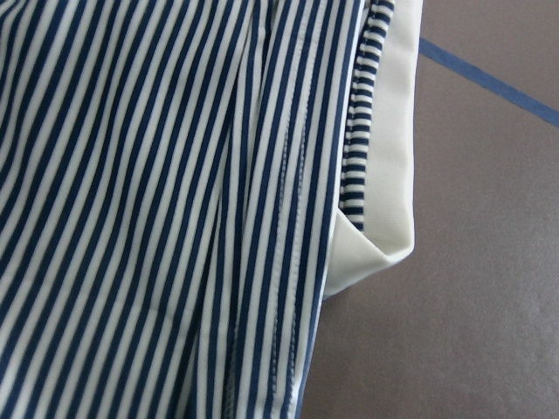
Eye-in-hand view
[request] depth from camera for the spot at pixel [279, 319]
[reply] 14.0 centimetres
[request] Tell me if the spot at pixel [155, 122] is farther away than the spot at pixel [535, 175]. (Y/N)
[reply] N
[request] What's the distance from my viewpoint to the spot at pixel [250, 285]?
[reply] 14.2 centimetres
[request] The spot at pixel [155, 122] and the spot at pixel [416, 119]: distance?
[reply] 12.7 centimetres
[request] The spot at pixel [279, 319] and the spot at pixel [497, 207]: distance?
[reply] 13.5 centimetres
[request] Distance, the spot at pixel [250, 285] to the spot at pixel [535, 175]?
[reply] 17.3 centimetres
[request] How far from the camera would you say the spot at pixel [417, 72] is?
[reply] 21.2 centimetres
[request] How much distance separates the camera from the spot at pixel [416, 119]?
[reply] 20.5 centimetres
